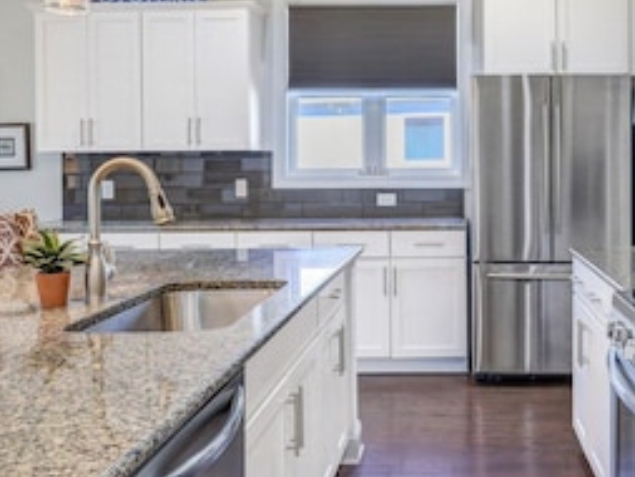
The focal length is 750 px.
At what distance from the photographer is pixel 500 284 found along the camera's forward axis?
4.03 metres

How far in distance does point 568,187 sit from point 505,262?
0.54 metres

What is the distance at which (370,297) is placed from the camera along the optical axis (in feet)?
14.3

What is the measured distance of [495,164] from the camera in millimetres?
3962

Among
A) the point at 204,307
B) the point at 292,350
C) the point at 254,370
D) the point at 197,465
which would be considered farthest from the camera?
the point at 204,307

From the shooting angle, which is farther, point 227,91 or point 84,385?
point 227,91

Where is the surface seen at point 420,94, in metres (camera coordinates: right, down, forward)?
(0.67, -0.93, 4.68)

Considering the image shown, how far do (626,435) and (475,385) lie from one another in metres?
2.33

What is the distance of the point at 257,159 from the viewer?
4.92 metres

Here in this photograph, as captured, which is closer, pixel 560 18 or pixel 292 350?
pixel 292 350

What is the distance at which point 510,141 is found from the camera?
3935mm

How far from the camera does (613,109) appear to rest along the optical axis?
3819mm

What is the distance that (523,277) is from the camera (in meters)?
3.99

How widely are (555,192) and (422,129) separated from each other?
1.12 metres

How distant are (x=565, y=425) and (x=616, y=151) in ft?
4.85

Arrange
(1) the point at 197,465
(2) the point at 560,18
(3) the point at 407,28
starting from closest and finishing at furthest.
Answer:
(1) the point at 197,465 < (2) the point at 560,18 < (3) the point at 407,28

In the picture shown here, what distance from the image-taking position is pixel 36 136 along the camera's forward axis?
498cm

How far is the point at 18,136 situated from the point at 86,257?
3.28 m

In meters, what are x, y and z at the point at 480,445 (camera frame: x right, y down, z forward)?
(0.72, 0.89, 3.24)

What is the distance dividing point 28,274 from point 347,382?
120 centimetres

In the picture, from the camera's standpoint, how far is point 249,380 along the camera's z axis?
5.53 feet

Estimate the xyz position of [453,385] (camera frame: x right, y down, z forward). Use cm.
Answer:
(77, 80, 413)

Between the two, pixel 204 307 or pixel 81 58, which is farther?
pixel 81 58
